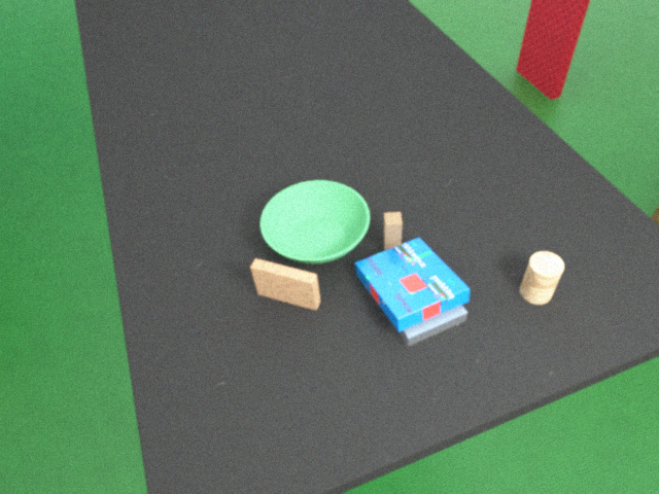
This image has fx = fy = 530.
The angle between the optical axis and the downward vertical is 40°.
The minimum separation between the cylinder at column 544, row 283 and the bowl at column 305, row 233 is 18.4 centimetres.
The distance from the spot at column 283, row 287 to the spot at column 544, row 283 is 28.1 centimetres.
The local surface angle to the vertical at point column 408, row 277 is 78°.
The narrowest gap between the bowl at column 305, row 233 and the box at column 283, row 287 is 2.2 centimetres.
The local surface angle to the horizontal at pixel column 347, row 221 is 41°.
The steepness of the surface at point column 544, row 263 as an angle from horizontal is 0°.
